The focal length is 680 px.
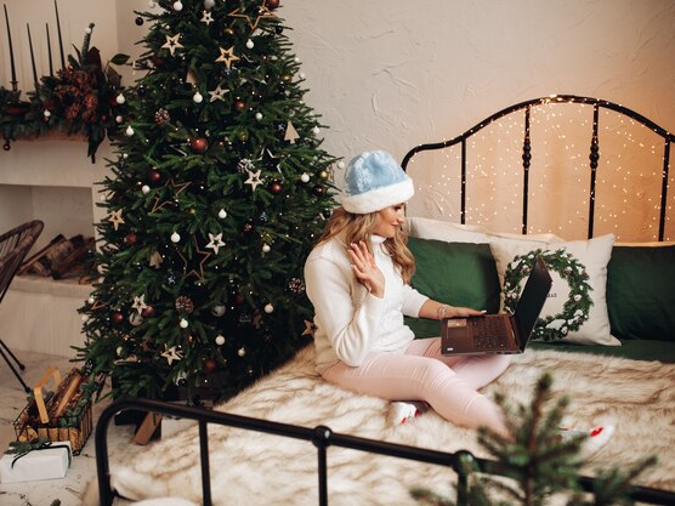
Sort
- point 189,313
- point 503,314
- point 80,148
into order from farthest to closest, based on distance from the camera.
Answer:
point 80,148, point 189,313, point 503,314

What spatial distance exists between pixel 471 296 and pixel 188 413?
55.5 inches

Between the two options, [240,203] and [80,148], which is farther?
[80,148]

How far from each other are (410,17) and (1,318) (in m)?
2.83

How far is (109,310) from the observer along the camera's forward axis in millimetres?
2625

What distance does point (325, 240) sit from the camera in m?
2.02

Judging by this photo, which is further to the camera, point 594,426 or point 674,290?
point 674,290

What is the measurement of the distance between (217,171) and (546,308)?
1237 millimetres

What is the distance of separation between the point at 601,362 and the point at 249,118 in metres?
1.47

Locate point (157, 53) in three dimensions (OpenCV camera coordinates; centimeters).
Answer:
(-66, -73, 248)

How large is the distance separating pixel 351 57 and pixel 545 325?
1.59 metres

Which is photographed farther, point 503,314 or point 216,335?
point 216,335

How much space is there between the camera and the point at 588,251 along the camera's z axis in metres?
2.28

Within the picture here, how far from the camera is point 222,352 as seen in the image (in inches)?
104

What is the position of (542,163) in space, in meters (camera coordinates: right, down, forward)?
(0.87, -0.38, 2.85)

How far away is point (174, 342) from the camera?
2486mm

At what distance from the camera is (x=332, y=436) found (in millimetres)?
1123

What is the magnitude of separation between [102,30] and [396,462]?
9.12ft

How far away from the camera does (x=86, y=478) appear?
95.0 inches

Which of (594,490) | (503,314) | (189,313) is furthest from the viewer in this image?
(189,313)

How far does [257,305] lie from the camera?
263 centimetres

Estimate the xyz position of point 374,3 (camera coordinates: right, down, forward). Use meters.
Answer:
(0.17, -1.13, 3.05)

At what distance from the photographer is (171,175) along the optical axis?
247 centimetres
